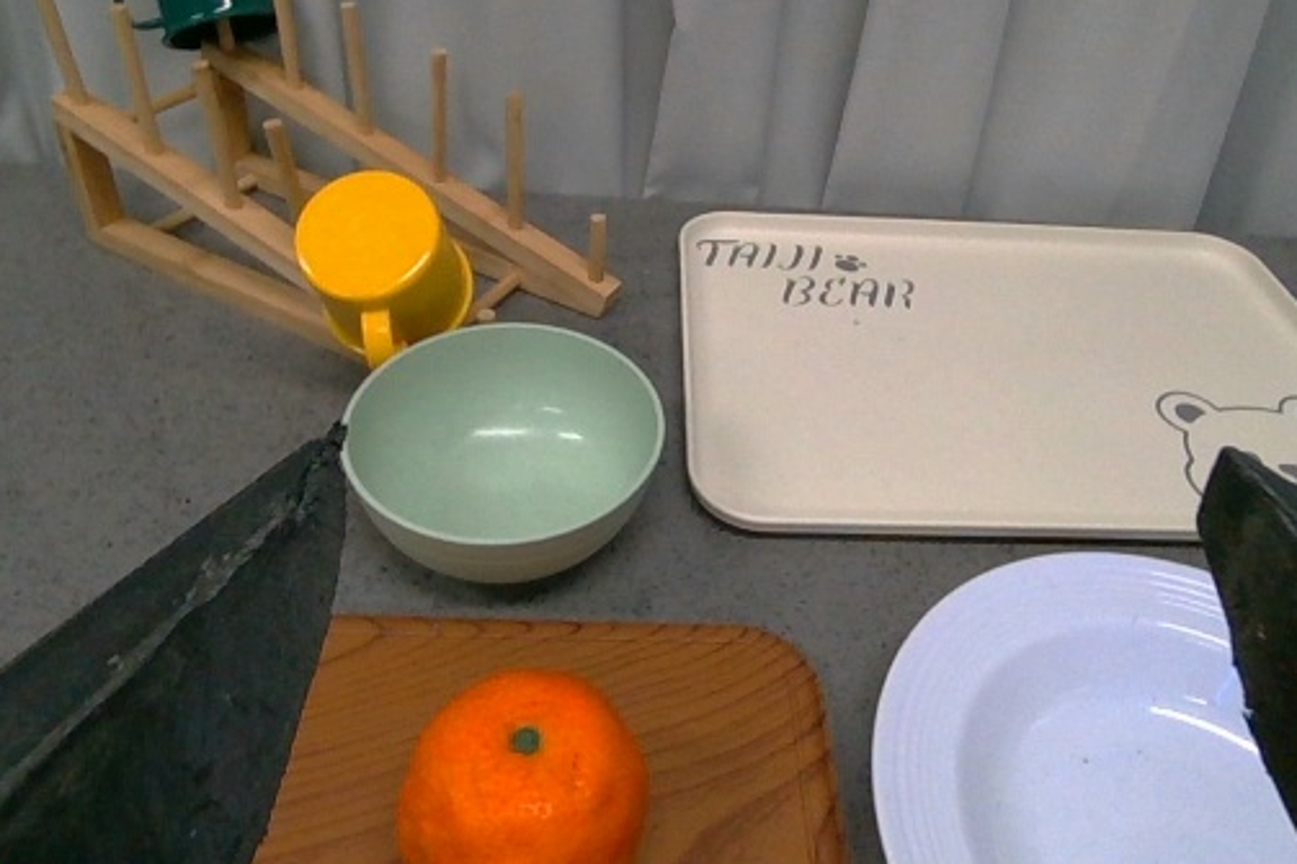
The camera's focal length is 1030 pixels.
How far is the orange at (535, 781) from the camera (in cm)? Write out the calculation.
True size ≈ 7.1 cm
Endpoints: (403, 781), (648, 781)
Size in the image = 648 - 403 = 245 px
Depth = focal length * true size / size in the image = 1030 * 7.1 / 245 = 29.8 cm
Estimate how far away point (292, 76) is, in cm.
63.8
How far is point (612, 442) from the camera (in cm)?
47.5
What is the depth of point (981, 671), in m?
0.39
